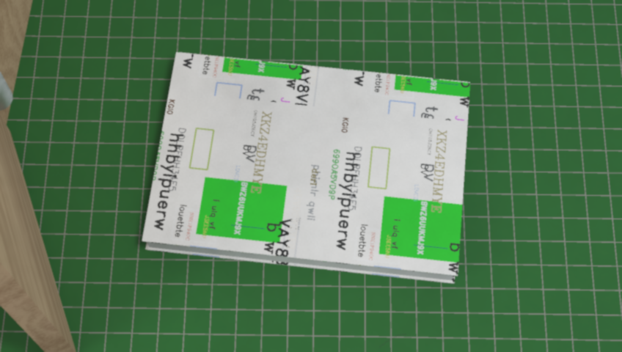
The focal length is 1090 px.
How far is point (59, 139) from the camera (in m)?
0.703
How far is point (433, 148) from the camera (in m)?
0.684
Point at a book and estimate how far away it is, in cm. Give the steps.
Pixel: (311, 168)
Endpoints: (158, 149), (462, 183)
Size in pixels = √((462 − 158)² + (183 − 149)²) = 306 px
Real size ≈ 19.0 cm
Depth = focal length × real size / size in pixels = 1090 × 19.0 / 306 = 67.7 cm
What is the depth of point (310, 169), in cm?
67.8
